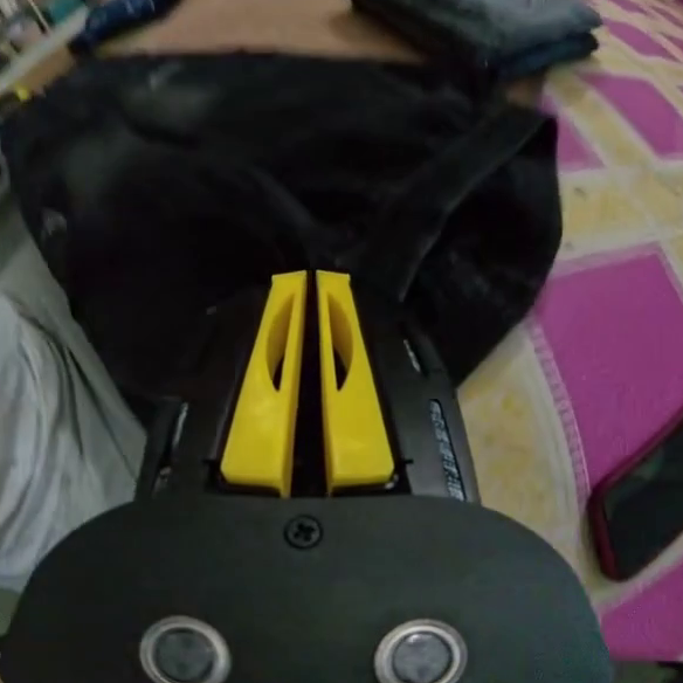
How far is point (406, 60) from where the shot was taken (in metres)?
0.304

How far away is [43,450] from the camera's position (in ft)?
0.987

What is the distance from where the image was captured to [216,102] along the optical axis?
30.5 cm

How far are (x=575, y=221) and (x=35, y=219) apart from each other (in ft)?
2.044

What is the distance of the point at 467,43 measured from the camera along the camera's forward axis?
0.762 feet

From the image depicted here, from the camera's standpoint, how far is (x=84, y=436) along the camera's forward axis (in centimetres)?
34.6

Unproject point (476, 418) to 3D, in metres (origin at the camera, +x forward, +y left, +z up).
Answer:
(0.199, -0.084, -0.050)

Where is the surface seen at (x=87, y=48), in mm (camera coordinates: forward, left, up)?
(467, 679, 748)

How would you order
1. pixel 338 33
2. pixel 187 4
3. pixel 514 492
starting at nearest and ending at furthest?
pixel 514 492, pixel 338 33, pixel 187 4

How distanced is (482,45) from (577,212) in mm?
191

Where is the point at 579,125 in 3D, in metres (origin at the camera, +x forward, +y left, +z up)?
(0.257, -0.270, 0.217)

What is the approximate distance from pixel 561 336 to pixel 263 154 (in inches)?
11.31

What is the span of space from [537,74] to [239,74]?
1.278ft

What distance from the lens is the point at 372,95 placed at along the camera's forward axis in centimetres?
27.1

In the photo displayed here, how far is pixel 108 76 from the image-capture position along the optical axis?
0.397 metres

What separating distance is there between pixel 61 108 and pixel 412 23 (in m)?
0.671

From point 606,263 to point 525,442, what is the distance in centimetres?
15.9

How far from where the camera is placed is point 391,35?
325 millimetres

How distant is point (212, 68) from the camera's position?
1.116 feet

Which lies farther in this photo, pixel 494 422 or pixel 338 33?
pixel 338 33

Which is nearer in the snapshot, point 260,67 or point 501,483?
point 501,483

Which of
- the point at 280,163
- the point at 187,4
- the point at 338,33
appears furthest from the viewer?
the point at 187,4
